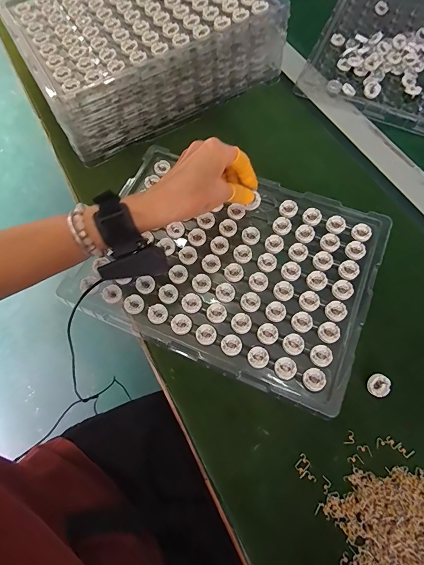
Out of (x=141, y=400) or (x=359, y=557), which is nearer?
(x=359, y=557)

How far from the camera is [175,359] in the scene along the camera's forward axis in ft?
1.230

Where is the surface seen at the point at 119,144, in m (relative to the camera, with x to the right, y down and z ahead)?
(-0.137, -0.204, 0.486)

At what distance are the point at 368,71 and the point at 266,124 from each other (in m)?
0.203

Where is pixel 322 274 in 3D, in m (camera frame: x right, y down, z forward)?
(0.133, -0.009, 0.397)

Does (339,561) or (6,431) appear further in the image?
(6,431)

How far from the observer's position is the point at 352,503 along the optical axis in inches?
12.20

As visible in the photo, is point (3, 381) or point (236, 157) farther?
point (3, 381)

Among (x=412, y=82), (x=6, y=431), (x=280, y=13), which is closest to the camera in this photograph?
(x=280, y=13)

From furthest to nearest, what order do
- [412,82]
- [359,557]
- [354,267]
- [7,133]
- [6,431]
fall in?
[7,133], [6,431], [412,82], [354,267], [359,557]

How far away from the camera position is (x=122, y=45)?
436 millimetres

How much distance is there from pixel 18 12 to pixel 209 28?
280 mm

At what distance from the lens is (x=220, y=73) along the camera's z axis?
1.591 ft

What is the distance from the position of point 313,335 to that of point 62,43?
0.503 metres

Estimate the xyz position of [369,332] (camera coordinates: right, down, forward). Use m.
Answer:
(0.178, 0.057, 0.372)

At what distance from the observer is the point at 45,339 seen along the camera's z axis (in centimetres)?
112.6

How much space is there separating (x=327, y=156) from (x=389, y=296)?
0.763ft

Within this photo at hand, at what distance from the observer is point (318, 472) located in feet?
1.069

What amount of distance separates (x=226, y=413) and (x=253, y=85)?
0.490 m

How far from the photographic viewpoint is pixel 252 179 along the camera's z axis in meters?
0.379

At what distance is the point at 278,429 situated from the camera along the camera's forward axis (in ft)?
1.124

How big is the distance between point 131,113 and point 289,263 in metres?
0.302

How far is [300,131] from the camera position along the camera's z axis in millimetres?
506
